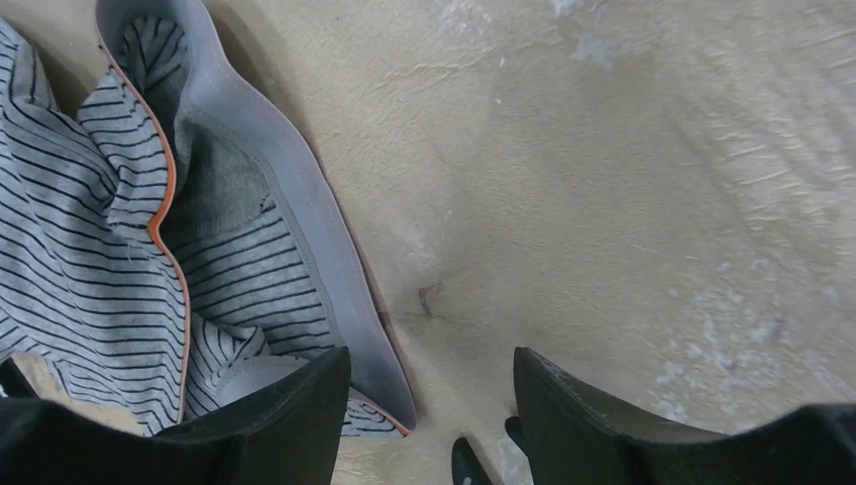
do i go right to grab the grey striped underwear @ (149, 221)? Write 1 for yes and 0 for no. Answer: 0
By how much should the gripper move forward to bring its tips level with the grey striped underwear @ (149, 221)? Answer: around 1.8 inches
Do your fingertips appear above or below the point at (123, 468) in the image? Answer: above
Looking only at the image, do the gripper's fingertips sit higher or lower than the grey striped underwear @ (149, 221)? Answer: lower
